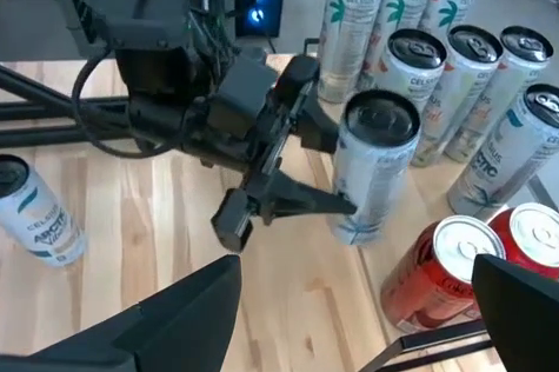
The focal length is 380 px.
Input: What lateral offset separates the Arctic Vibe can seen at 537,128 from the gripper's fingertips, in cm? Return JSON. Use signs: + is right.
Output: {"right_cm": 16.0}
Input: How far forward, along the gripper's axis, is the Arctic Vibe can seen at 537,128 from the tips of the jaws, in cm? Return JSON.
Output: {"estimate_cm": 22.1}
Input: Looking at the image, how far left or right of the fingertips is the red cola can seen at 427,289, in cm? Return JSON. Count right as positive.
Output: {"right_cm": 6.1}
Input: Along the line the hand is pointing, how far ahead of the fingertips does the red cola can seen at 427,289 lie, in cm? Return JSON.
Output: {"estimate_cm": 14.6}
